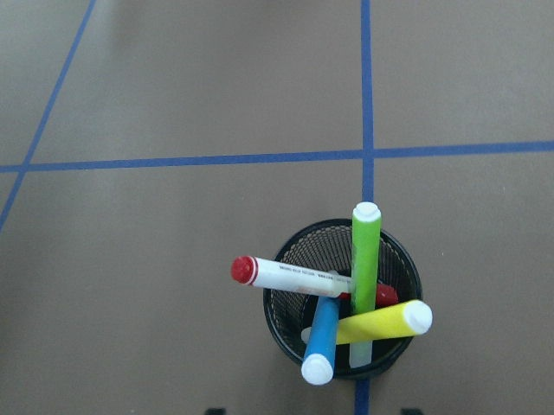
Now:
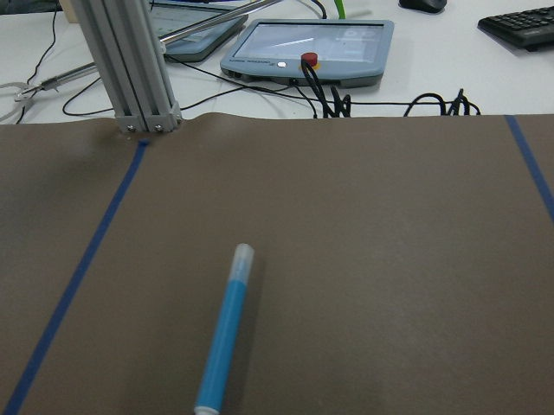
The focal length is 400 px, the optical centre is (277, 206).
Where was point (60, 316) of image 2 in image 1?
[365, 40]
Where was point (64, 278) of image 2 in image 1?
[354, 19]
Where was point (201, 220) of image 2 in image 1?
out of view
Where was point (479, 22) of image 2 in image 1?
out of view
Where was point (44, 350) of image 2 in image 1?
[366, 59]
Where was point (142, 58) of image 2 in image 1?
out of view
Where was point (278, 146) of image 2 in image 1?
out of view
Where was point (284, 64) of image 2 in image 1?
out of view
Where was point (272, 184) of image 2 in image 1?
out of view
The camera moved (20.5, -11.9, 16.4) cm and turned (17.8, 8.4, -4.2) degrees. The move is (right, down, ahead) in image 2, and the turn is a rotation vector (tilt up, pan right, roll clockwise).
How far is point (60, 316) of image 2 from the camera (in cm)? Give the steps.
Same point in image 1: (365, 40)
Lens distortion: small
Without the rotation = (365, 40) rotated by (-17.8, -8.4, 4.2) degrees = (307, 179)
Shift in x = 307 - 60 = 247 px
Pixels from centre = 307 - 277 = 30 px
Depth = (focal length * move right - pixels from centre * move ahead) / shift = (400 * 20.5 - 30 * 16.4) / 247 = (8200 - 492) / 247 = 7708 / 247 = 31.2 cm
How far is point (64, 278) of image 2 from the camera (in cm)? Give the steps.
Same point in image 1: (354, 19)
Lens distortion: small
Without the rotation = (354, 19) rotated by (-17.8, -8.4, 4.2) degrees = (298, 160)
Shift in x = 298 - 64 = 234 px
Pixels from centre = 298 - 277 = 21 px
Depth = (focal length * move right - pixels from centre * move ahead) / shift = (400 * 20.5 - 21 * 16.4) / 234 = (8200 - 344.4) / 234 = 7855.6 / 234 = 33.6 cm
